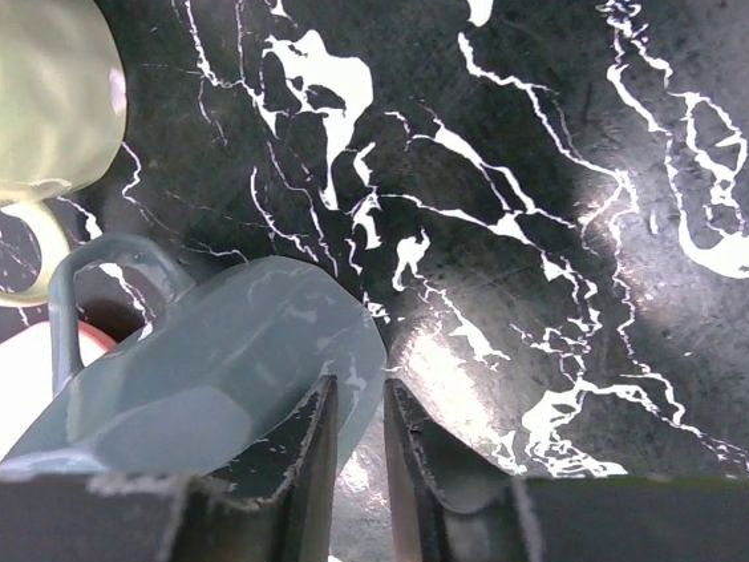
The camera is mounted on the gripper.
Q1. Along the gripper's pointing direction, how far is the fingertip plane from the pale green mug at (31,91), in centimeters?
A1. 7.2

Q2. The pale green mug at (31,91) — left of the gripper or not? True or false?
A2. True

